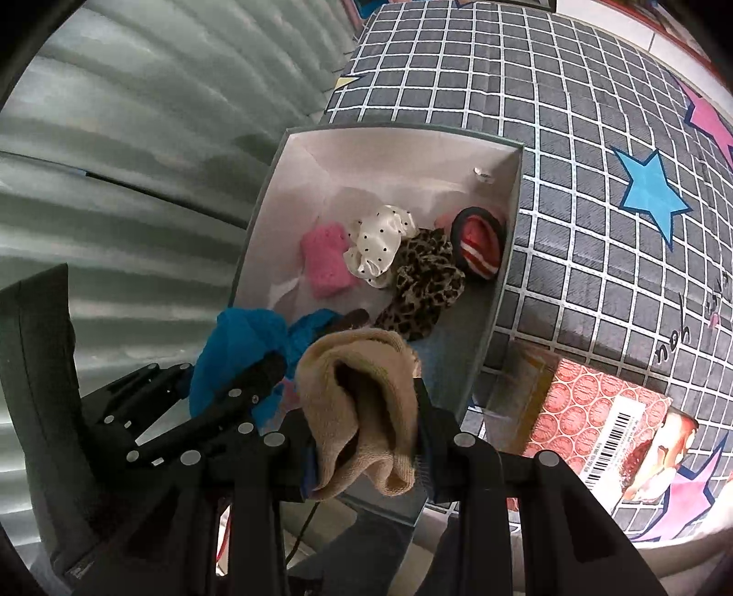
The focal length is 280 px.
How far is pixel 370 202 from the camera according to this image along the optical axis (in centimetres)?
28.2

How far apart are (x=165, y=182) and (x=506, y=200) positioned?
731mm

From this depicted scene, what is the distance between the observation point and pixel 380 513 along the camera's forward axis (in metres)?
0.168

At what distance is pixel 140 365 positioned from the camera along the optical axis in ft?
1.912

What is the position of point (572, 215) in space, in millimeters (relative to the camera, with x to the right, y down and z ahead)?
(200, -96, 213)

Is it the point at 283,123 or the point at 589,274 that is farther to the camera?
the point at 283,123

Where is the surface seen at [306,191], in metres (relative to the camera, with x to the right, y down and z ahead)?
(-0.065, -0.126, 0.270)

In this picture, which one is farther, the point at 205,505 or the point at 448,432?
the point at 448,432

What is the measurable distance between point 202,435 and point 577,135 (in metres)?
0.410

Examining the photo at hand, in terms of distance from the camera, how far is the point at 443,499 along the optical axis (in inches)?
2.42

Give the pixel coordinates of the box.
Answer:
(494, 292)

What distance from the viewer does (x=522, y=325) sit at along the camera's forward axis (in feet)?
0.761

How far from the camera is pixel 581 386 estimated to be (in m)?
0.092

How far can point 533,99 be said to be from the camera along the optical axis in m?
0.219

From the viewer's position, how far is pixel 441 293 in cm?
18.5

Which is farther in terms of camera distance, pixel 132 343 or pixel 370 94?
pixel 132 343

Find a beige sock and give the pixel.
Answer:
[362,413]

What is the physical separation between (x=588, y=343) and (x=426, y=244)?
0.183 metres

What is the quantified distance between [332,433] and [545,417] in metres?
0.089
